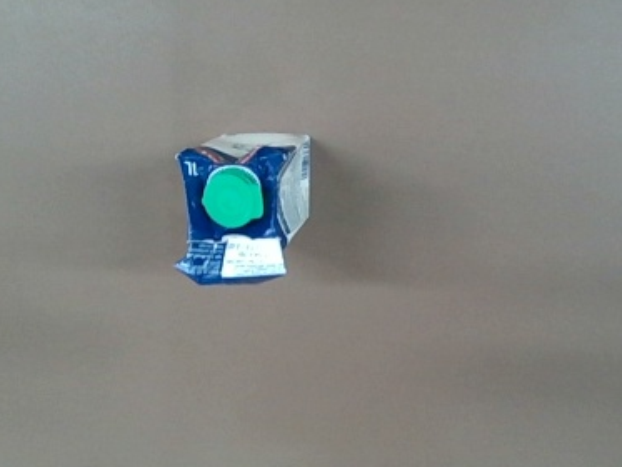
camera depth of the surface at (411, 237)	0.55m
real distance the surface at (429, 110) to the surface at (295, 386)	0.27m
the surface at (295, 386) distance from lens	0.59m
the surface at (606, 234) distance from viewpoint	0.54m
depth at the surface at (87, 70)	0.54m
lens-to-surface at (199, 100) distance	0.54m
